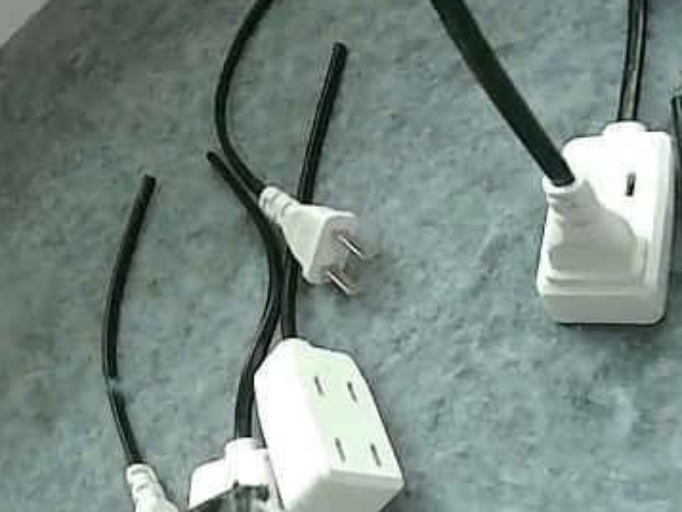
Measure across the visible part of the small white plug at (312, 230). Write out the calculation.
True size ≈ 2.1 cm
Opposite edges: (300, 268), (321, 207)
Apparent size = √((321 - 300)² + (268 - 207)²) = 65 px
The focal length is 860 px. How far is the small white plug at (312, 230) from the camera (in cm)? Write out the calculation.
Depth = focal length × true size / apparent size = 860 × 2.1 / 65 = 27.8 cm
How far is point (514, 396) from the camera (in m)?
0.235
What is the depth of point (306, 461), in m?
0.222
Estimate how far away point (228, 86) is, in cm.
34.1
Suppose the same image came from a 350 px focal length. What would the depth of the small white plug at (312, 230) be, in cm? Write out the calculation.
Depth = focal length × true size / apparent size = 350 × 2.1 / 65 = 11.3 cm
